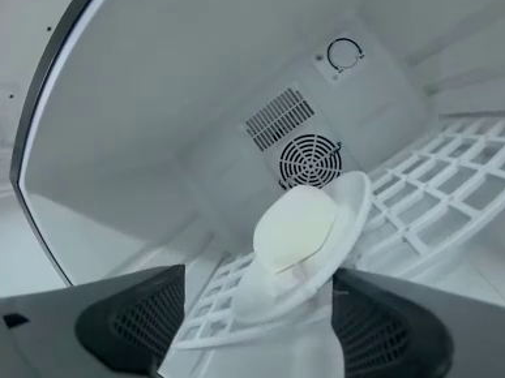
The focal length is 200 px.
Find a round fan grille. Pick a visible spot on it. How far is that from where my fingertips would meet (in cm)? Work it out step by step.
Where the fingertips would meet: at (247, 269), depth ~ 10.7 cm
Round fan grille: at (311, 159), depth ~ 25.2 cm
Forward = object depth - fingertip depth = 25.2 - 10.7 = 14.5 cm
Right of the fingertips ~ 7.5 cm
Down from the fingertips ~ -7.6 cm
Distance = sqrt(forward**2 + right**2 + down**2) = sqrt(14.5**2 + 7.5**2 + (-7.6)**2) = 18.0 cm
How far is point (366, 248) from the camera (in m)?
0.12
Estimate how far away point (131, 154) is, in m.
0.19
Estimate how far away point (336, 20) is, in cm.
19.6
